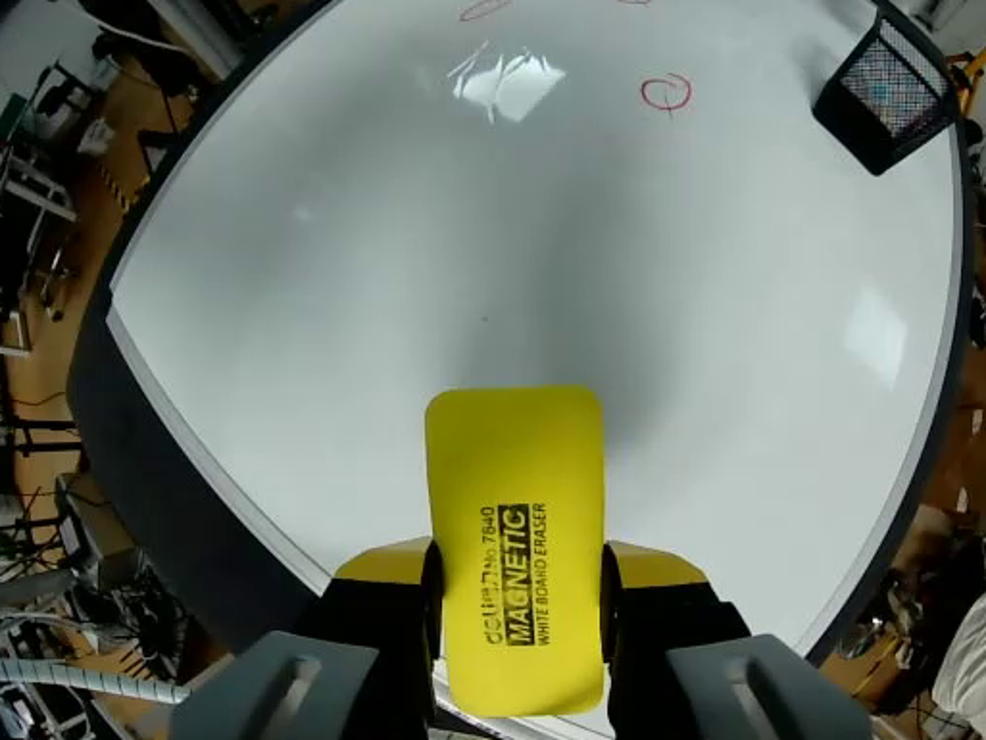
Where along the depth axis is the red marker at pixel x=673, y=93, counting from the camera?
196 mm.
